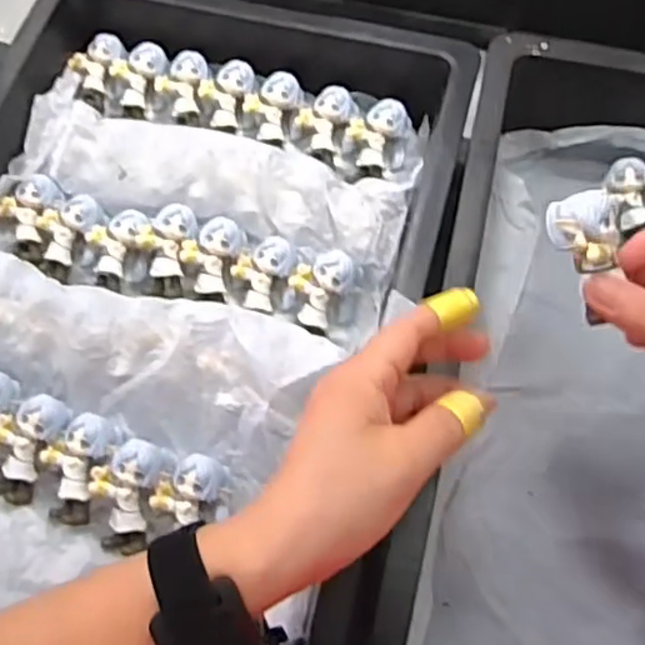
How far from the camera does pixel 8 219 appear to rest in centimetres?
46.7

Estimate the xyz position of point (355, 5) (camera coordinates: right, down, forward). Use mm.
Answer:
(25, -260, 576)

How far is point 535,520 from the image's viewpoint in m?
0.43

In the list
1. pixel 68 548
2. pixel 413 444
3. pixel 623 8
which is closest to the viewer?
pixel 413 444

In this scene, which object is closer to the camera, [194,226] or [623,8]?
[194,226]

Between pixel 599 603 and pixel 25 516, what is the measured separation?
0.33 metres

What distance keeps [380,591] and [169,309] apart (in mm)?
203

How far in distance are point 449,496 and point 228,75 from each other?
32.4cm

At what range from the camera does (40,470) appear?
0.41m

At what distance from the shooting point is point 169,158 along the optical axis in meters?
0.47

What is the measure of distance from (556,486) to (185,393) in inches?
9.06

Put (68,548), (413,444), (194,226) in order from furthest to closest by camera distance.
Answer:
1. (194,226)
2. (68,548)
3. (413,444)

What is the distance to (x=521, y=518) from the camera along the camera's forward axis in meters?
0.43

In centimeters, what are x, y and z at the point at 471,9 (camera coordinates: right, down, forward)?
(11.6, -24.8, 56.3)

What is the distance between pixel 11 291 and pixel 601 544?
390 mm

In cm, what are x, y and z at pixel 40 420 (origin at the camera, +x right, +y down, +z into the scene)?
(-16.7, 5.8, 40.2)

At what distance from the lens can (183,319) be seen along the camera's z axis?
420 mm

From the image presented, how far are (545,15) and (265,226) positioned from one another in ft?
0.93

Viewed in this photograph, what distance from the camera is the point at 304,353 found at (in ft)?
1.34

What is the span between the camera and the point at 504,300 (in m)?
0.49

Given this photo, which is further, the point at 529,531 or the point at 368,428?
the point at 529,531

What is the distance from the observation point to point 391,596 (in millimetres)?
337

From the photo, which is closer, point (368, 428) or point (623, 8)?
point (368, 428)
